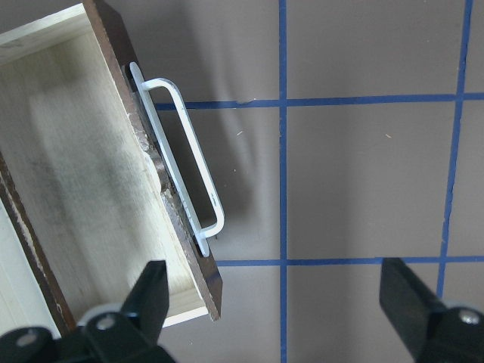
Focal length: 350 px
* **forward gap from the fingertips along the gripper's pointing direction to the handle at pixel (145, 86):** 19.0 centimetres.
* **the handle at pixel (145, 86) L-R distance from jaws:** Left: 11.1 centimetres.
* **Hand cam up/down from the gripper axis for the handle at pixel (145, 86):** Up.
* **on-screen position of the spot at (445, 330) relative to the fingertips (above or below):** Below.
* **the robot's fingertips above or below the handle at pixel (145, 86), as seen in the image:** Below.
